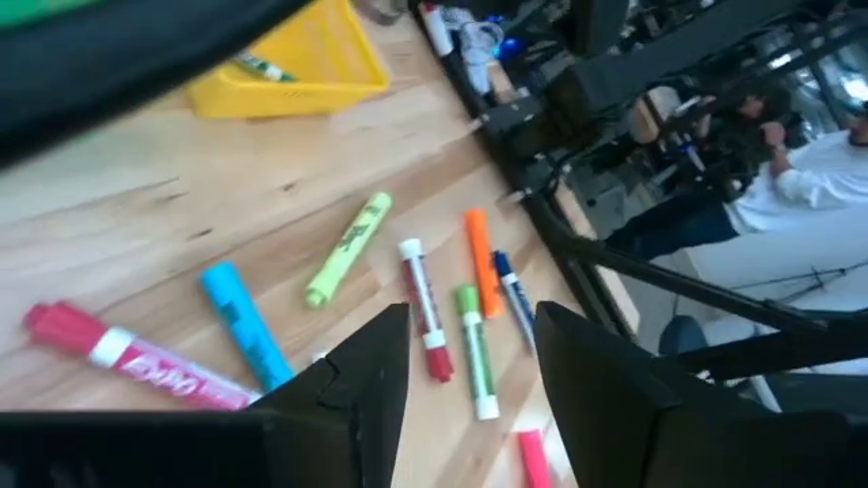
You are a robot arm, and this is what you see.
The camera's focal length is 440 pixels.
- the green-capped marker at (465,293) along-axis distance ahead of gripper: 27.5 centimetres
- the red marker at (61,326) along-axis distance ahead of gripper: 6.9 centimetres
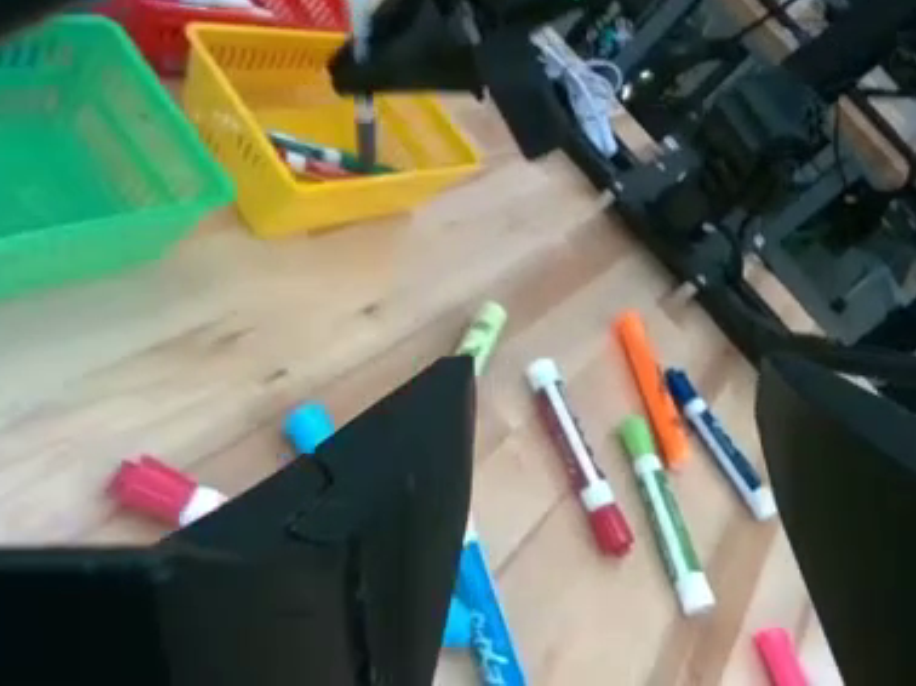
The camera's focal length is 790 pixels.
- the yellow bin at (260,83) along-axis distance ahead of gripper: 37.2 centimetres
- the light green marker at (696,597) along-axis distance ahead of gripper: 25.0 centimetres
